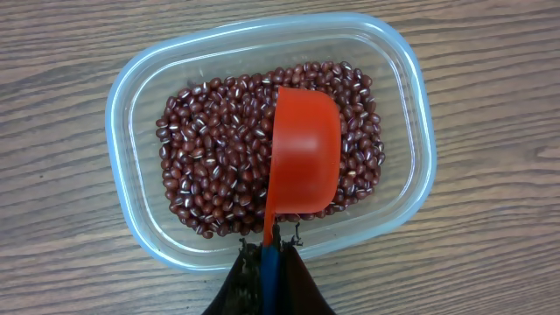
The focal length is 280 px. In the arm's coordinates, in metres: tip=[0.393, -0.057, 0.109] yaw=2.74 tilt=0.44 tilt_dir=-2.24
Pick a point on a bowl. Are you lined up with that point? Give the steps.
Bowl: pixel (246, 47)
Spot straight below the gripper: (263, 218)
Offset right in the image ≈ -0.011 m
Offset up in the image ≈ 0.090 m
Image right, in the arm's axes = (cos(yaw), sin(yaw)) = (cos(2.74), sin(2.74)) = (-0.920, 0.391)
Image up, in the arm's axes = (-sin(yaw), cos(yaw)) = (-0.391, -0.920)
Move = offset right × image right + offset up × image up = -0.011 × (-0.920, 0.391) + 0.090 × (-0.391, -0.920) = (-0.025, -0.087) m
Goal = tip + move = (0.393, -0.057) + (-0.025, -0.087) = (0.368, -0.144) m
Distance to move = √((-0.025)² + (-0.087)²) = 0.091 m
Lined up (within 0.02 m)? 0.091 ≥ 0.02, so no
